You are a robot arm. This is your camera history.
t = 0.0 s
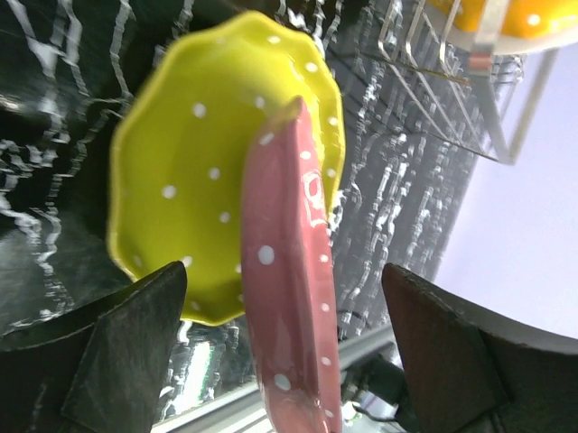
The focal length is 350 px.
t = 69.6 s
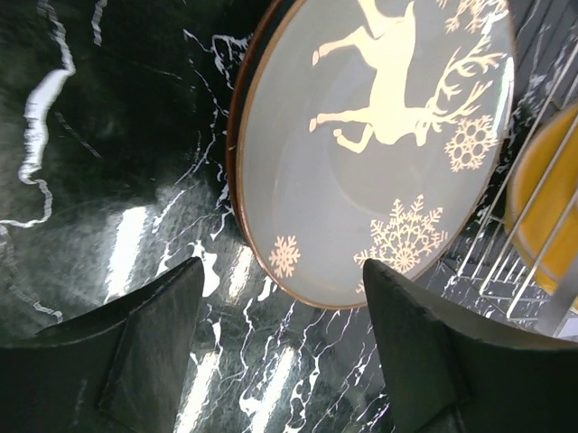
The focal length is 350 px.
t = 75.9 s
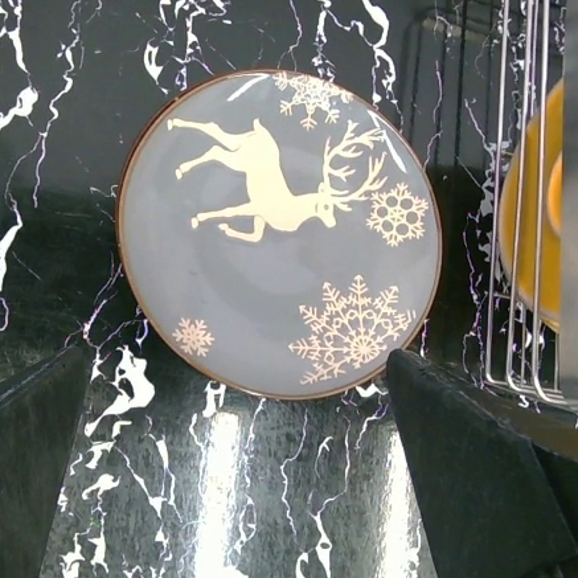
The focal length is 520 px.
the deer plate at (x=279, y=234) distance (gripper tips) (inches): 7.9
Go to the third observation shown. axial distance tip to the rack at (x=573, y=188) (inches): 6.1
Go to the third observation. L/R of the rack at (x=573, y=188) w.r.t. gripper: right
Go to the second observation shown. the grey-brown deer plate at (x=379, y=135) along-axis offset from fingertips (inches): 3.8
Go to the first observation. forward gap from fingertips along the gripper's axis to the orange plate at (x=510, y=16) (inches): 6.9
